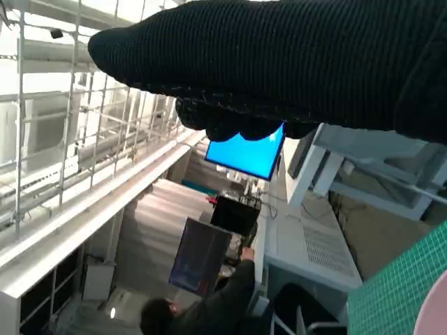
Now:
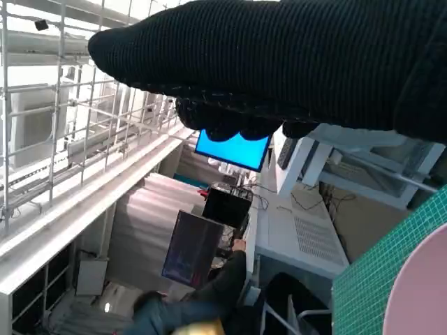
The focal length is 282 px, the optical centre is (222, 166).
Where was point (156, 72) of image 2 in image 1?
on the gripper
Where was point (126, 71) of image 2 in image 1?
on the gripper
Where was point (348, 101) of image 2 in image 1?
on the gripper
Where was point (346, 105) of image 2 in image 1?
on the gripper
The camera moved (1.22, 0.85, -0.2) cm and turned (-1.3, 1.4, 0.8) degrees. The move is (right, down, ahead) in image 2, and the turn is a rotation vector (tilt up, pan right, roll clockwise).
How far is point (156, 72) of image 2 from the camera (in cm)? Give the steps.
Same point in image 1: it moves with the camera, so can't triangulate
Depth ≈ 7.3 cm
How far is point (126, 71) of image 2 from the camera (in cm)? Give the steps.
Same point in image 1: it moves with the camera, so can't triangulate
Depth ≈ 7.6 cm
